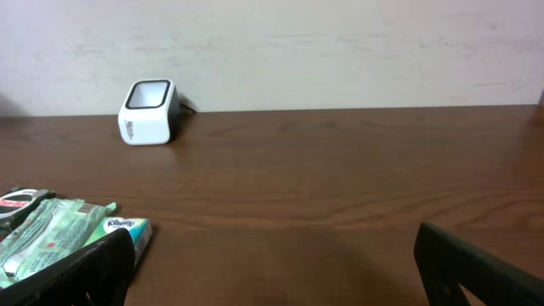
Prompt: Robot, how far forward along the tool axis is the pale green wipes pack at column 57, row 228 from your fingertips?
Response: 154 mm ahead.

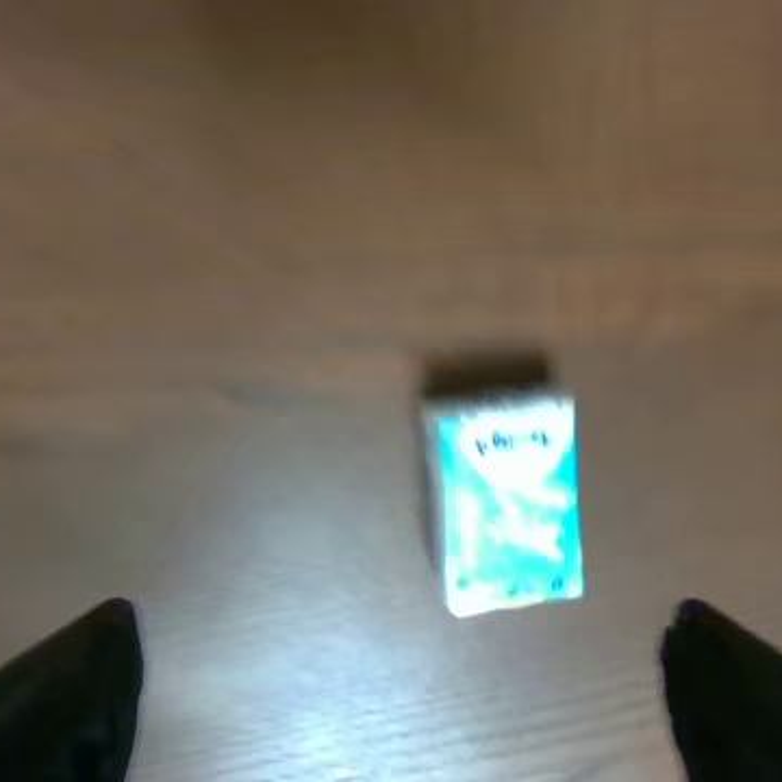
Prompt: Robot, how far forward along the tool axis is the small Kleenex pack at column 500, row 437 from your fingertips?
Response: 143 mm ahead.

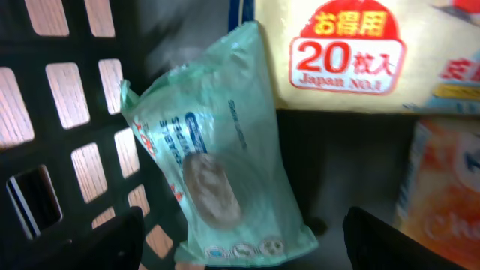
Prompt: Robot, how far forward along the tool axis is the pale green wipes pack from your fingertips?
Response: 22 mm ahead.

